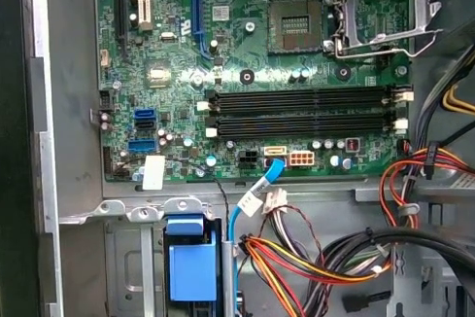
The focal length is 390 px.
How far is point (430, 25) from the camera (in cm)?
26.8
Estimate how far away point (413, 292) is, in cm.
26.5
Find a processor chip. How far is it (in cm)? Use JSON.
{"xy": [294, 20], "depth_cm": 29.8}
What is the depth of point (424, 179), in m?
0.281
